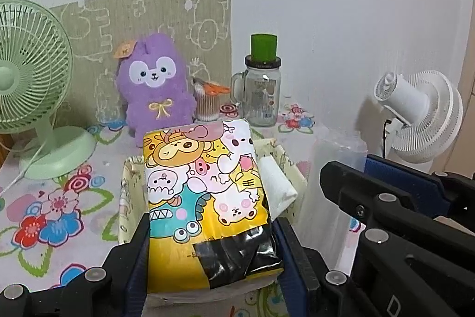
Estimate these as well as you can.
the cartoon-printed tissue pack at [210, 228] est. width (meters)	0.044
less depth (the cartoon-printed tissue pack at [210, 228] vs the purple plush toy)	cartoon-printed tissue pack
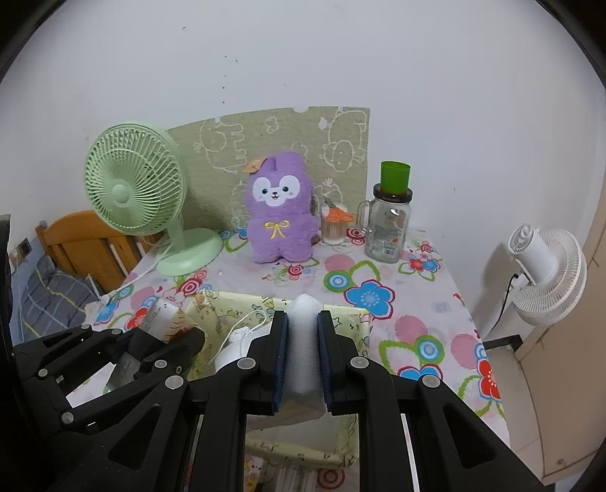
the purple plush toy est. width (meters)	0.118
